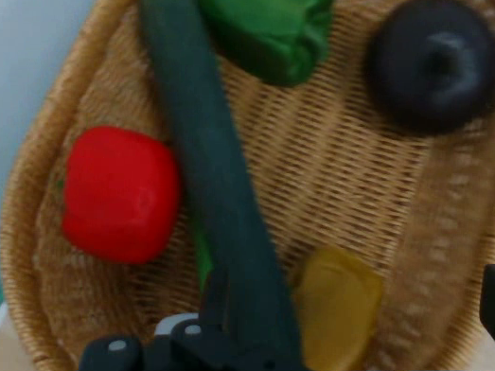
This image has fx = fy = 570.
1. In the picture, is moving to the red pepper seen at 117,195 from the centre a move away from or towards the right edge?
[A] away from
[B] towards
[A] away from
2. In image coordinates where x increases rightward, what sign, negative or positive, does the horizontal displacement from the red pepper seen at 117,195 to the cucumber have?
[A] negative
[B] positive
[B] positive
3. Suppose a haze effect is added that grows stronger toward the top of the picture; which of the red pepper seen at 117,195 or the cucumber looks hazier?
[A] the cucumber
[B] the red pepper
[A] the cucumber
